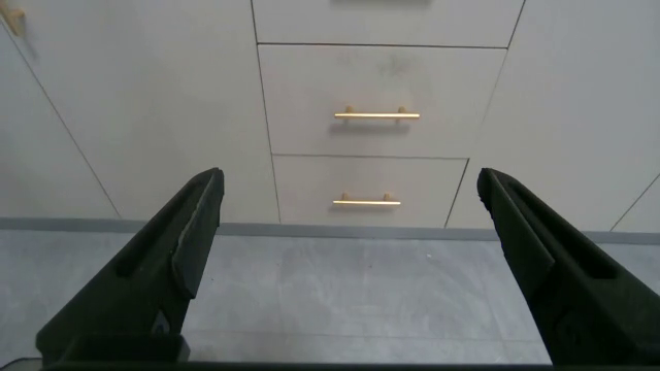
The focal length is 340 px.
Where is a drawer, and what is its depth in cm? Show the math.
Location: (436, 81)
Endpoints: (265, 99), (487, 103)
Apparent size = √((487 - 265)² + (103 - 99)²) = 222 px
Physical size ≈ 41.2 cm
Distance from the camera = focal length × physical size / apparent size = 340 × 41.2 / 222 = 63.1 cm
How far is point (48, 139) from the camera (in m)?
0.697
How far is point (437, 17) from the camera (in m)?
0.524
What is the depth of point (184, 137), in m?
0.690
